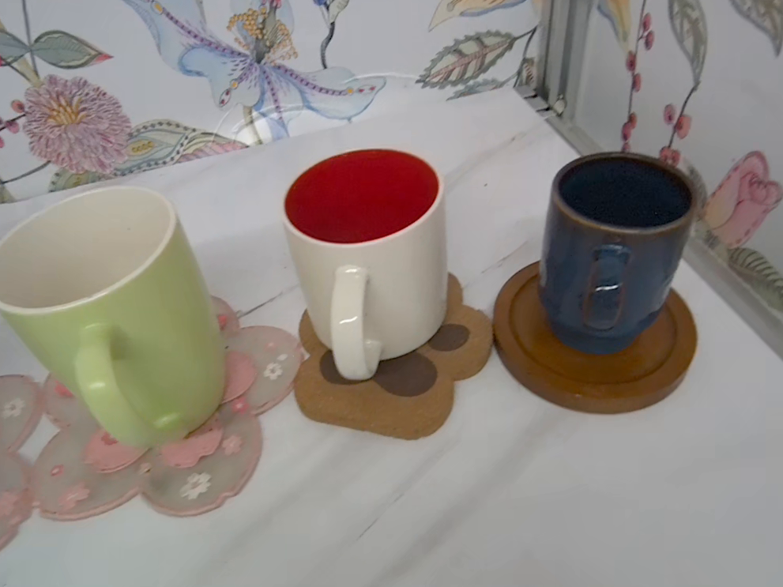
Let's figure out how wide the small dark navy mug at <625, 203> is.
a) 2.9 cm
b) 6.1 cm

b)

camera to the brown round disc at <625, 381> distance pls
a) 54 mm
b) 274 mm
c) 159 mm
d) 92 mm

b)

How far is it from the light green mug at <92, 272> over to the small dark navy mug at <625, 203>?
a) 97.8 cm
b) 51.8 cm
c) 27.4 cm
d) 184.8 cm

c)

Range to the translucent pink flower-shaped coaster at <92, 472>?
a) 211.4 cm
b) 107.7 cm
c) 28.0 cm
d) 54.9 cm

c)

